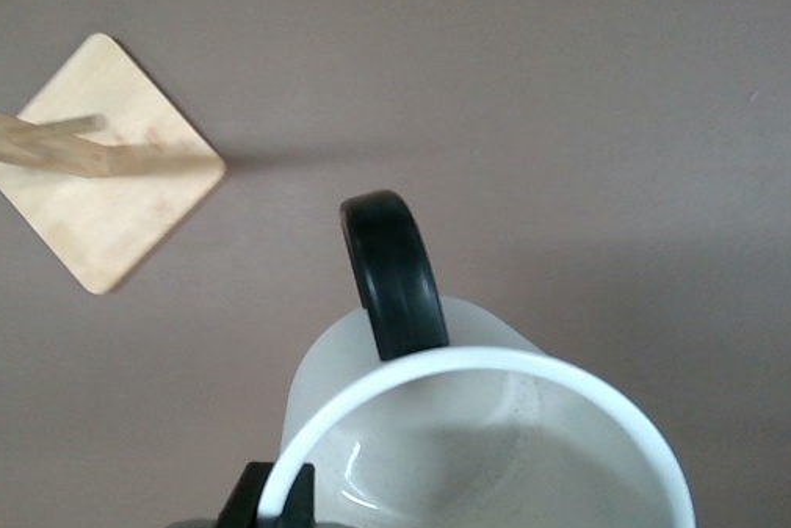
Relative to the handle, the cup in camera depth is farther.
Toward the handle, the cup must move in the image in this vertical direction: up.
